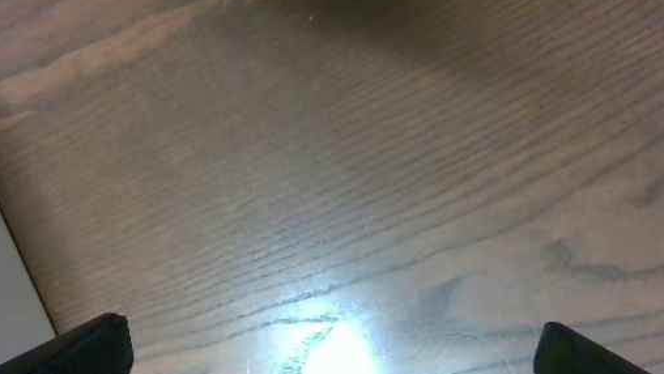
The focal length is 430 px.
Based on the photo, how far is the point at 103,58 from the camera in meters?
0.235

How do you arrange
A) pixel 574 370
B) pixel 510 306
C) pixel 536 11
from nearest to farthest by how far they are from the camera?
pixel 574 370, pixel 536 11, pixel 510 306

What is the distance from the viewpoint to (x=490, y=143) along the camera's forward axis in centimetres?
22.3

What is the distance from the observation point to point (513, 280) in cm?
23.2

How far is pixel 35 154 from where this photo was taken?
0.246m

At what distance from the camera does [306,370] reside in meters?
0.249

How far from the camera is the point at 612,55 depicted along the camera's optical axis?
0.698 feet

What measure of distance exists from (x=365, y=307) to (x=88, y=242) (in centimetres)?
17.0

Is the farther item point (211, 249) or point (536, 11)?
point (211, 249)

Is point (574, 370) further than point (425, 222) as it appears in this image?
No

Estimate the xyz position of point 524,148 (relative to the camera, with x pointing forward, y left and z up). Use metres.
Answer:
(0.222, -0.101, 0.020)

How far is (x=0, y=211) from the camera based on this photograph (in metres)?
0.252

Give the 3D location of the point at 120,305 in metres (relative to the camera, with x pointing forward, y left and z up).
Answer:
(0.254, 0.129, -0.072)

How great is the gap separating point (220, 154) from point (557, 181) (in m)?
0.182

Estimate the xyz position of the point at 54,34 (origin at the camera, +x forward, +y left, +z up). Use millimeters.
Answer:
(236, 156, 85)

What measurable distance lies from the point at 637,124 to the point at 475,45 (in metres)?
0.092

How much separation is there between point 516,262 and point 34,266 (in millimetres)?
285

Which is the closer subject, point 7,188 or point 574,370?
point 574,370

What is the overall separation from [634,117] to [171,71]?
0.799ft

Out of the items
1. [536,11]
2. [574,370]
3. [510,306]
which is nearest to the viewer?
[574,370]

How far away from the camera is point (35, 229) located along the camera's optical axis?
25.2cm

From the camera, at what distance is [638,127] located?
0.216 metres

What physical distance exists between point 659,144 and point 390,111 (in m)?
0.137
